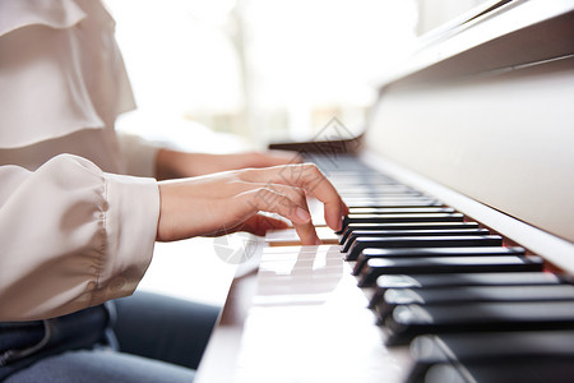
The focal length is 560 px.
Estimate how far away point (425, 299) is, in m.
0.242
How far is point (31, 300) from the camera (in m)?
0.295
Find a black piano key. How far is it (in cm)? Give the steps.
Location: (463, 281)
Edges: (376, 286), (570, 278)
Apparent size = √((570 − 376)² + (286 − 278)²) = 194 px
Physical size ≈ 9.0 cm
Depth = focal length × physical size ÷ apparent size = 560 × 9.0 ÷ 194 = 26.0 cm
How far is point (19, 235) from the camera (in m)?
0.286
